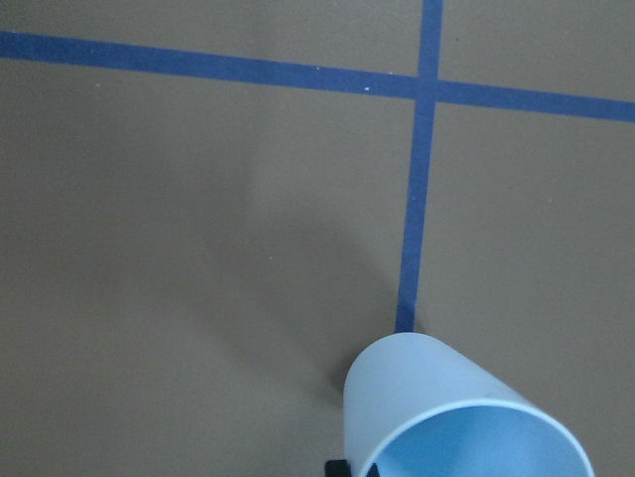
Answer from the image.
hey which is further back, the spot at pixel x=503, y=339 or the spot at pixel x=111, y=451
spot at pixel x=503, y=339

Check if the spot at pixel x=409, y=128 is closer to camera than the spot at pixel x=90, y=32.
nope

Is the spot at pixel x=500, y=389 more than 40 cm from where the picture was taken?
nope

